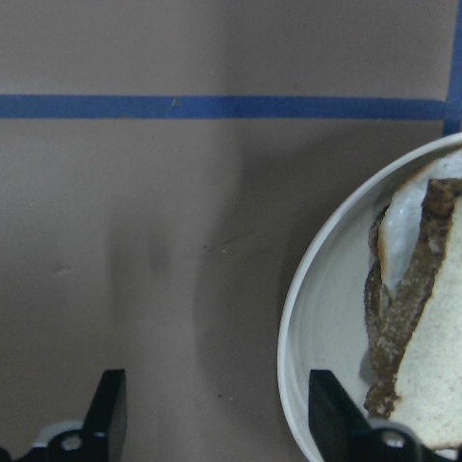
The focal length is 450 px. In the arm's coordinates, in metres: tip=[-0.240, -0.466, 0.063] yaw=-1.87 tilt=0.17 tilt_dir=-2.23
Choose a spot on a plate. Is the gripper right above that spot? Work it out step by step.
Plate: pixel (322, 334)
Where the gripper would land: (187, 328)
Error right in the picture ≈ 0.068 m
Error up in the picture ≈ -0.006 m
Picture right, in the arm's axes = (cos(yaw), sin(yaw)) = (cos(-1.87), sin(-1.87)) = (-0.295, -0.956)
Picture up, in the arm's axes = (-sin(yaw), cos(yaw)) = (0.956, -0.295)
Move = error right × picture right + error up × picture up = 0.068 × (-0.295, -0.956) + (-0.006) × (0.956, -0.295) = (-0.026, -0.063) m
Goal = tip + move = (-0.240, -0.466) + (-0.026, -0.063) = (-0.266, -0.529) m
Distance to move = √((-0.026)² + (-0.063)²) = 0.068 m
Lined up (within 0.02 m)? 0.068 ≥ 0.02, so no
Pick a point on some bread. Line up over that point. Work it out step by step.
Bread: pixel (424, 324)
Where the gripper would land: (187, 328)
Error right in the picture ≈ 0.092 m
Error up in the picture ≈ 0.013 m
Picture right, in the arm's axes = (cos(yaw), sin(yaw)) = (cos(-1.87), sin(-1.87)) = (-0.295, -0.956)
Picture up, in the arm's axes = (-sin(yaw), cos(yaw)) = (0.956, -0.295)
Move = error right × picture right + error up × picture up = 0.092 × (-0.295, -0.956) + 0.013 × (0.956, -0.295) = (-0.015, -0.092) m
Goal = tip + move = (-0.240, -0.466) + (-0.015, -0.092) = (-0.255, -0.558) m
Distance to move = √((-0.015)² + (-0.092)²) = 0.093 m
Lined up to begin with (within 0.02 m)? 0.093 ≥ 0.02, so no
